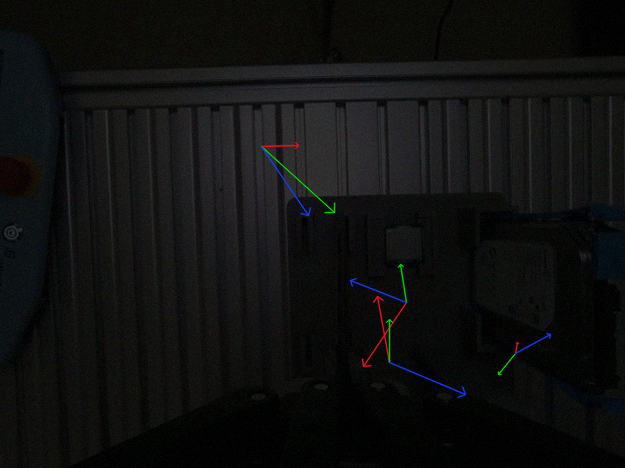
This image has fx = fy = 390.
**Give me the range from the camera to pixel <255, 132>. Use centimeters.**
36.3

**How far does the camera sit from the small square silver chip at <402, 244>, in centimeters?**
34.8

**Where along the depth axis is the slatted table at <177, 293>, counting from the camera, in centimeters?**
36.6

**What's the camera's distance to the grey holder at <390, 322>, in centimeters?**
36.3

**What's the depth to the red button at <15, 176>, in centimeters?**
31.2

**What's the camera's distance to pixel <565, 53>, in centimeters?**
100.5

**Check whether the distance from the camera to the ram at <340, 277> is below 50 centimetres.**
yep

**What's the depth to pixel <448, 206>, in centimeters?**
35.9

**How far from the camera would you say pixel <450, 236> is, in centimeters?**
36.0

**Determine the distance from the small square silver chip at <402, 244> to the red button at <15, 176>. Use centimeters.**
33.1

